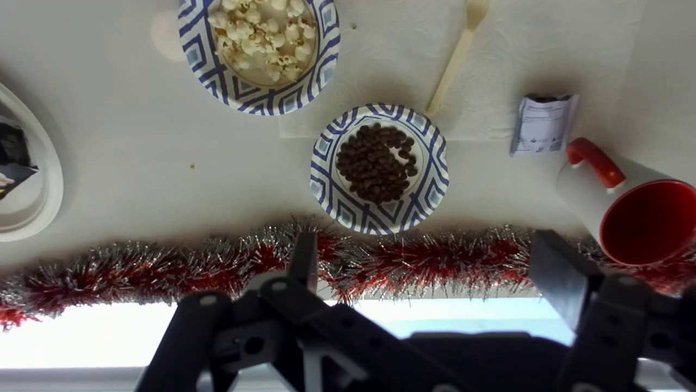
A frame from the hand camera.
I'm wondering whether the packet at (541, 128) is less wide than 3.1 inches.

Yep.

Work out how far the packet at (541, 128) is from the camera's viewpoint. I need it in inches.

I'd say 16.4 inches.

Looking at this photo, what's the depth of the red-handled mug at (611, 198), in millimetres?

Depth: 362 millimetres.

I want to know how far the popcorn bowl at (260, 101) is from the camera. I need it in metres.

It's about 0.402 metres away.

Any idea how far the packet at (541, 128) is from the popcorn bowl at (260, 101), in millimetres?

I get 292 millimetres.

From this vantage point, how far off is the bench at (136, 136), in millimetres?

Somewhere near 455 millimetres.

